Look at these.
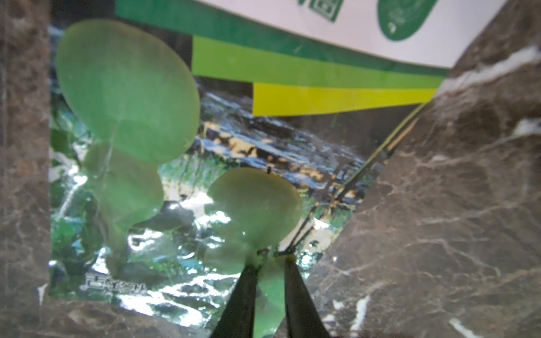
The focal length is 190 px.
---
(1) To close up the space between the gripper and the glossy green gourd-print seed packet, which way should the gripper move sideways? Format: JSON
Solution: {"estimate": "left"}
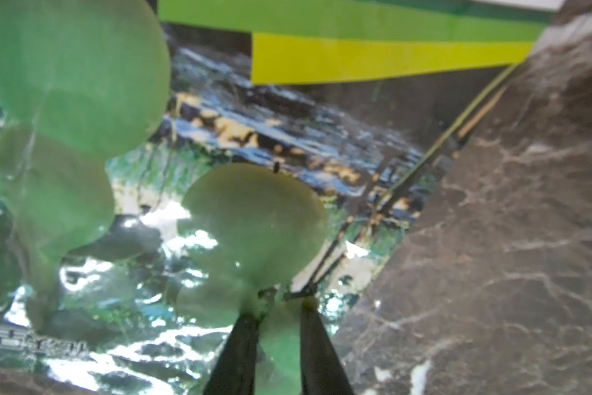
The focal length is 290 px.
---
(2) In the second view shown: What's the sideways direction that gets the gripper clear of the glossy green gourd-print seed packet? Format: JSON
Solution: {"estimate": "right"}
